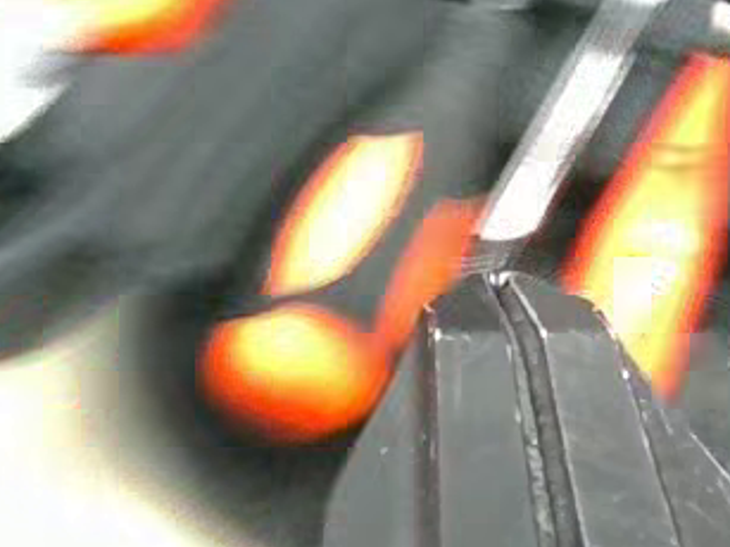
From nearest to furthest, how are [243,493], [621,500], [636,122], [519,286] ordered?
[621,500] < [519,286] < [243,493] < [636,122]

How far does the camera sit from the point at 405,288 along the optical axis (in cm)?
13.7

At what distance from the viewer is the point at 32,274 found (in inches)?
5.45

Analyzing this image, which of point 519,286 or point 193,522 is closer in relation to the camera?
point 519,286

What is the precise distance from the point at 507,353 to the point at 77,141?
0.092 meters

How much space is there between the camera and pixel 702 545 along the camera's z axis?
61mm

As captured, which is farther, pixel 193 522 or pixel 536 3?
pixel 536 3

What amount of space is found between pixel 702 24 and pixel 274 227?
9.2 centimetres

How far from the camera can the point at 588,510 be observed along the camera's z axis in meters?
0.062

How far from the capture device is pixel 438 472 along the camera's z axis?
0.064 meters

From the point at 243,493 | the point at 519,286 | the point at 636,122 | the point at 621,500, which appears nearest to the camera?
the point at 621,500

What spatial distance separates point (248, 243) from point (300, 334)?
2.0 centimetres

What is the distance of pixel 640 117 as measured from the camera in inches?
6.49

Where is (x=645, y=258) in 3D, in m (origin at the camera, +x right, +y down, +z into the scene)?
(0.043, -0.002, 0.143)

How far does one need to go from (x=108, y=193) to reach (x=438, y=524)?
92 millimetres

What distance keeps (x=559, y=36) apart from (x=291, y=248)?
0.072 m

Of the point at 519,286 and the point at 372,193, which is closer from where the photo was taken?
the point at 519,286

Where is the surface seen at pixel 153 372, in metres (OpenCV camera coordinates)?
(-0.031, 0.015, 0.141)

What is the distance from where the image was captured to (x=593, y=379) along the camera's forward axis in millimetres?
72

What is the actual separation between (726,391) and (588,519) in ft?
0.326

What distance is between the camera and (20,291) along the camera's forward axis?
13.9cm

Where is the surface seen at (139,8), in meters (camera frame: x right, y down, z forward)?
(-0.037, -0.044, 0.157)

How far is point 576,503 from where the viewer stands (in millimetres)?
62
